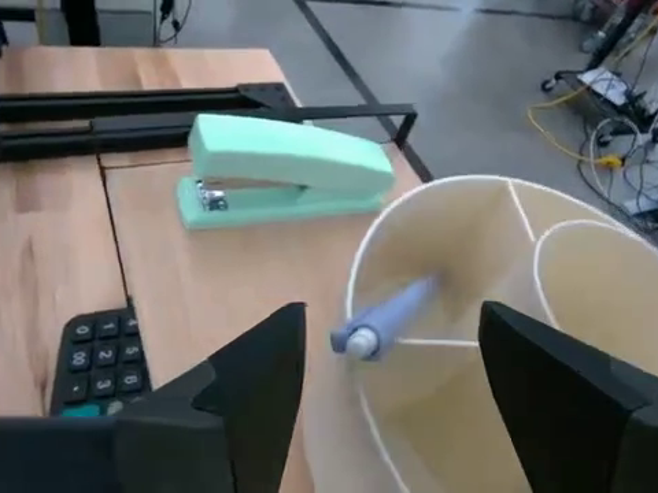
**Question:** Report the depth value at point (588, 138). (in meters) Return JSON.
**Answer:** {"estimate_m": 2.385}

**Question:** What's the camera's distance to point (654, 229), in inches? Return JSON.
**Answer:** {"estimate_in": 79.9}

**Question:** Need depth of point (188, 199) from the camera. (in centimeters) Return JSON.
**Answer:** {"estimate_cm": 24.6}

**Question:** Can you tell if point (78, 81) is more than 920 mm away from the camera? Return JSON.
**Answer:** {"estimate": false}

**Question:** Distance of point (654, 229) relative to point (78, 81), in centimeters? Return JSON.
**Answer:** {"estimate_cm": 238.8}

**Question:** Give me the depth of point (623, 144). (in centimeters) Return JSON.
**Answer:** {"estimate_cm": 233.9}

